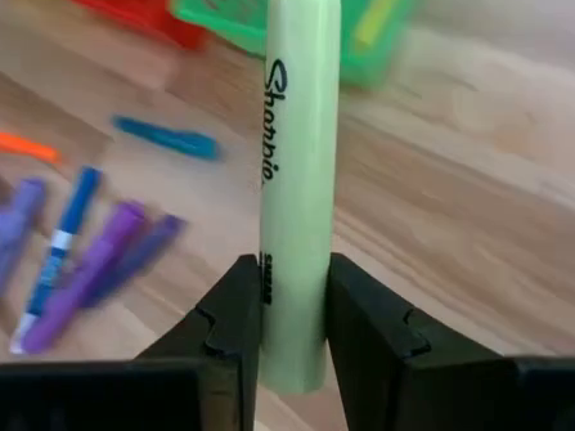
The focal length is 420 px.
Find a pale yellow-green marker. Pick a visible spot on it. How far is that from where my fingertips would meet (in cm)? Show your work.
Where the fingertips would meet: pixel (295, 269), depth ~ 10.9 cm
Pale yellow-green marker: pixel (305, 0), depth ~ 8.2 cm
Forward = object depth - fingertip depth = 8.2 - 10.9 = -2.7 cm
Right of the fingertips ~ -0.1 cm
Down from the fingertips ~ -5.8 cm
Total distance = sqrt(forward**2 + right**2 + down**2) = sqrt((-2.7)**2 + (-0.1)**2 + (-5.8)**2) = 6.4 cm
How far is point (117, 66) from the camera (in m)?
0.31
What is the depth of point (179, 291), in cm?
24.8
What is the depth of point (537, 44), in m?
0.20
